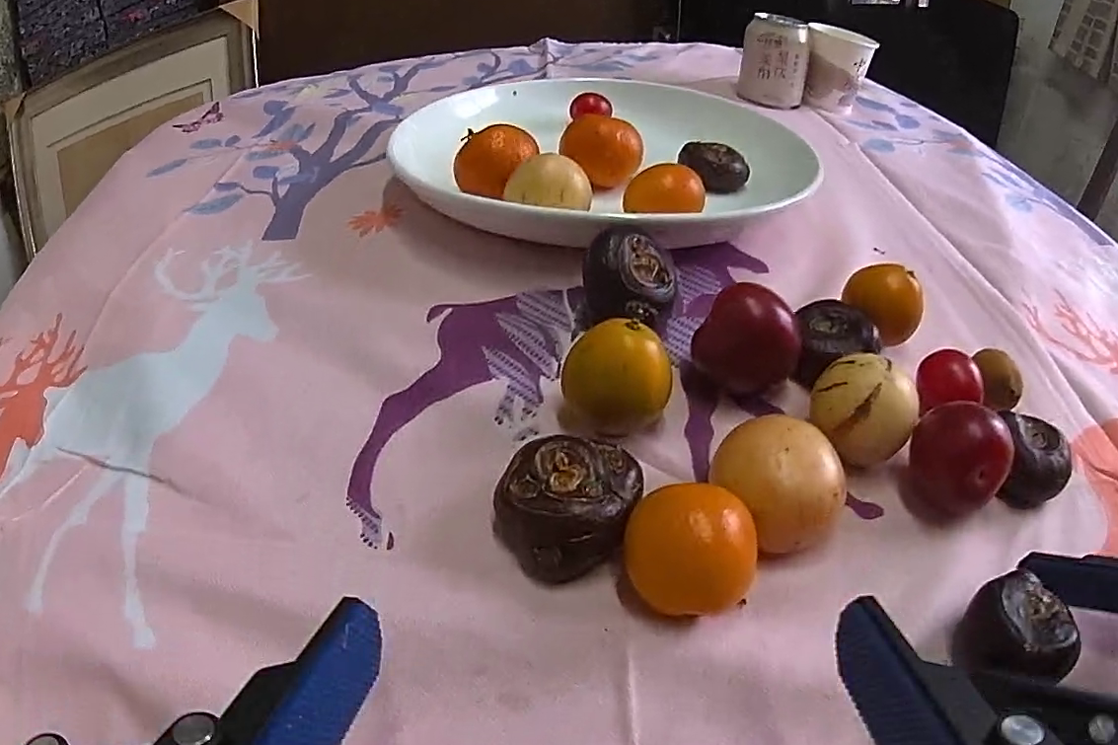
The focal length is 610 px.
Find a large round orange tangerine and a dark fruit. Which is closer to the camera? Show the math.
Large round orange tangerine: pixel (690, 547), depth ≈ 15.0 cm
Dark fruit: pixel (1040, 466), depth ≈ 18.9 cm
Depths: 15.0 < 18.9
Answer: large round orange tangerine
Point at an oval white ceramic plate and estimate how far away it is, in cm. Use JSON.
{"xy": [667, 114], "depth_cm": 40.7}
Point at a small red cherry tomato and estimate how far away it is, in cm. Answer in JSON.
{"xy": [947, 377], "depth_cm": 21.7}
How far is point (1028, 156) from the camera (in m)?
1.283
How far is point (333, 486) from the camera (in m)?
0.188
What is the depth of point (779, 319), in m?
0.210
